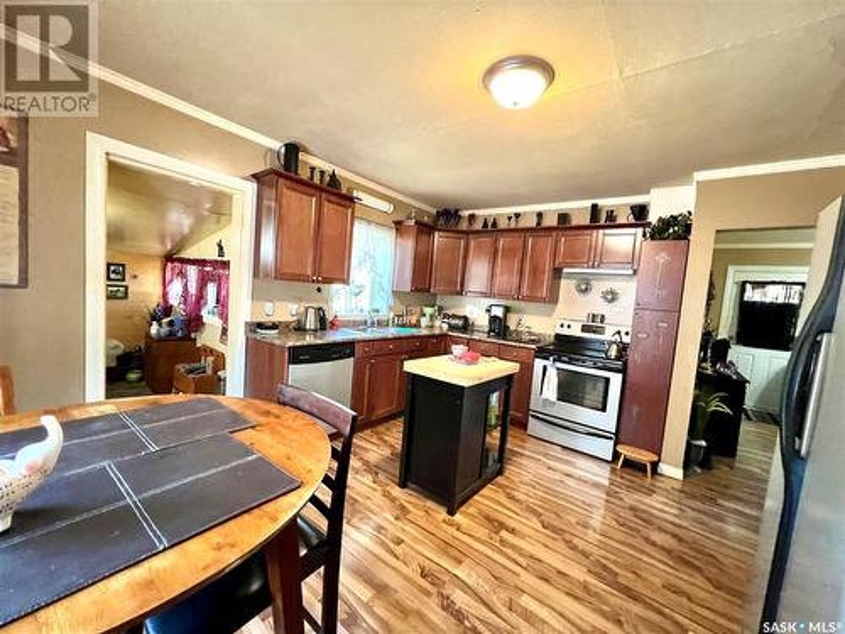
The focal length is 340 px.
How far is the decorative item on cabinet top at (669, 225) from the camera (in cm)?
295.9
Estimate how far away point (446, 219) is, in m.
4.62
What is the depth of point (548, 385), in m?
3.34
